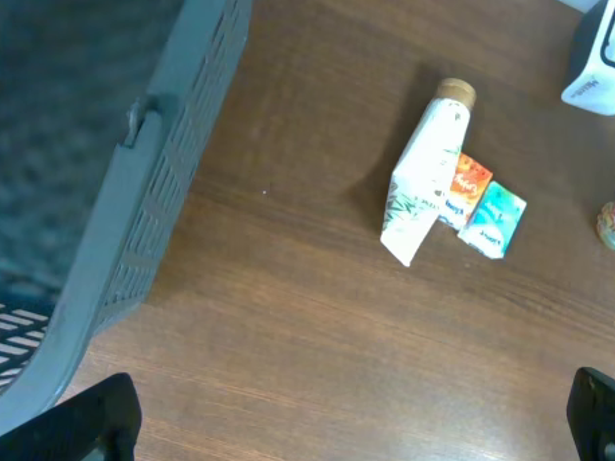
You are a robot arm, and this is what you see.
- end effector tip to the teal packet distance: 42.2 cm.
